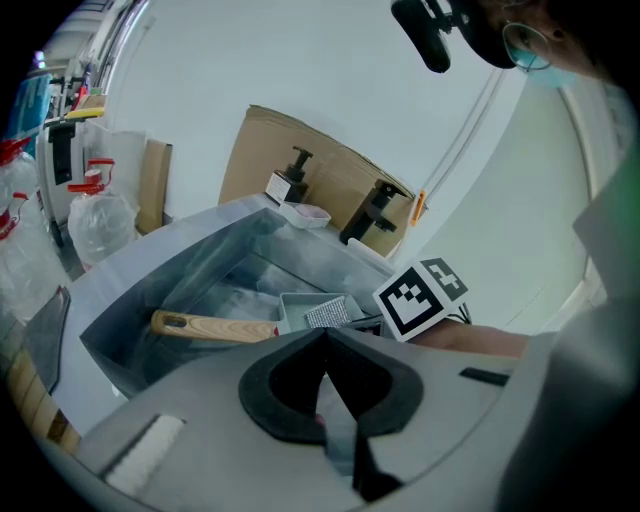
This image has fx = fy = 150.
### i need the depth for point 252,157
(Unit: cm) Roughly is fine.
The depth is 39 centimeters.

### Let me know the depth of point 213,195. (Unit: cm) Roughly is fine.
Depth: 48 centimeters.

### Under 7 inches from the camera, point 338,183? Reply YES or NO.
NO

